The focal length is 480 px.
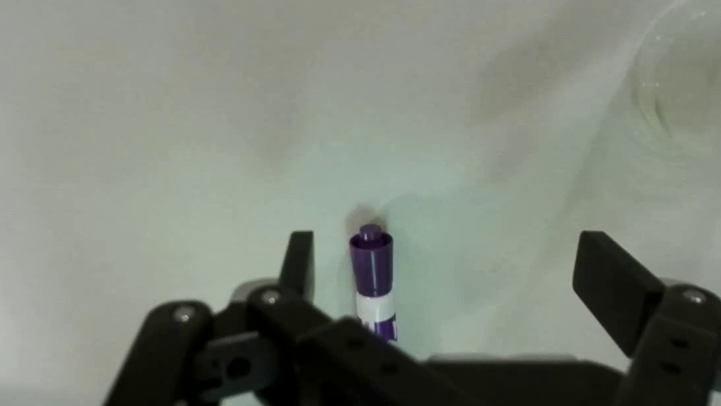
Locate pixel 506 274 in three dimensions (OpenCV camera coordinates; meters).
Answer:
(0.068, 0.033, 0.228)

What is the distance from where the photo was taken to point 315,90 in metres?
0.190

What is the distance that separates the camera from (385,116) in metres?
0.197

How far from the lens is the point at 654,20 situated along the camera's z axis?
0.633 feet

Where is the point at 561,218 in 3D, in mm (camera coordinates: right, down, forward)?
(91, 7, 220)

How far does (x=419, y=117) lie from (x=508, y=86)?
0.124 feet

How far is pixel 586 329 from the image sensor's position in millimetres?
243

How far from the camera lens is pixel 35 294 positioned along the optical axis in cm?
20.9

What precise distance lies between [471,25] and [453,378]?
0.143 meters

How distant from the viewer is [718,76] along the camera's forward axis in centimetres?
20.3

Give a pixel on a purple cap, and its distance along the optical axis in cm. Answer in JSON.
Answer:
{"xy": [373, 269], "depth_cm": 20.0}

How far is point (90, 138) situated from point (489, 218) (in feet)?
0.556

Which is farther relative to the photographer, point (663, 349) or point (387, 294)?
point (387, 294)

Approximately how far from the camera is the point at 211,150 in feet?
0.639

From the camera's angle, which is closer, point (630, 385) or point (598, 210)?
point (630, 385)

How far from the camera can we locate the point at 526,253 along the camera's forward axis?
8.85 inches

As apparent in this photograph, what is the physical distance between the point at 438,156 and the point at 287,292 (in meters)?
0.109

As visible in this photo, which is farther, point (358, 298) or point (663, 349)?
point (358, 298)
